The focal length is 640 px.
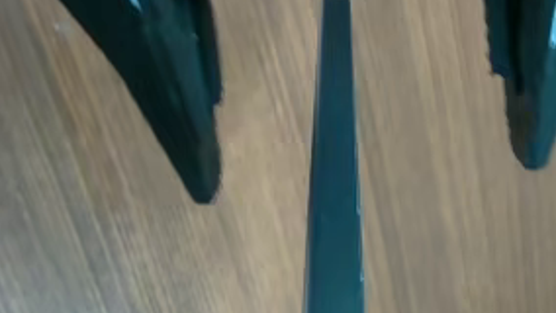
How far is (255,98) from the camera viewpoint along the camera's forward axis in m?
0.340

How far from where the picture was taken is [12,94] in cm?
27.7

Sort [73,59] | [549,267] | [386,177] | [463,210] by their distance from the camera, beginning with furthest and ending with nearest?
[549,267]
[463,210]
[386,177]
[73,59]

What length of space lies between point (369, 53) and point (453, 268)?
0.557 ft

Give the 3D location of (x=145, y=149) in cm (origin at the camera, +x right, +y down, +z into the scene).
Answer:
(-6.2, -0.3, 31.0)

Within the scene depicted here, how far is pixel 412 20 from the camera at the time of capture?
0.393 meters

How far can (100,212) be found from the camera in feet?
0.990

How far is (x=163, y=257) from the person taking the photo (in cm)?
32.1

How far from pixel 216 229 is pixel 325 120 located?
232 millimetres

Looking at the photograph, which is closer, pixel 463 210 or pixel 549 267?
pixel 463 210

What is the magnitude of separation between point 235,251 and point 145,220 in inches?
2.15

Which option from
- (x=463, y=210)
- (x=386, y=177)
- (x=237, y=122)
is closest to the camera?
(x=237, y=122)

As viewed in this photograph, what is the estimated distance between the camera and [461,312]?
17.74 inches

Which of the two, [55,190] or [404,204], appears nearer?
[55,190]

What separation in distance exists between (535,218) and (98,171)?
1.131 feet

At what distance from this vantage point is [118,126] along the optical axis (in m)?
0.302

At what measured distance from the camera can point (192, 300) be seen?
1.091ft

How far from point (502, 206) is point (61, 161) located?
0.316 metres

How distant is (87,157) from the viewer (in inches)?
11.64

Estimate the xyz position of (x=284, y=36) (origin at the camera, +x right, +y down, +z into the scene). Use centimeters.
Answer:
(0.5, -6.4, 34.5)

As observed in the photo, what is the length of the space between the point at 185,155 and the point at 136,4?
31mm

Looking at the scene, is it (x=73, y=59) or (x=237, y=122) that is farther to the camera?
(x=237, y=122)

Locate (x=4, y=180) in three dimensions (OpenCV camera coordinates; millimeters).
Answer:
(-115, 11, 279)
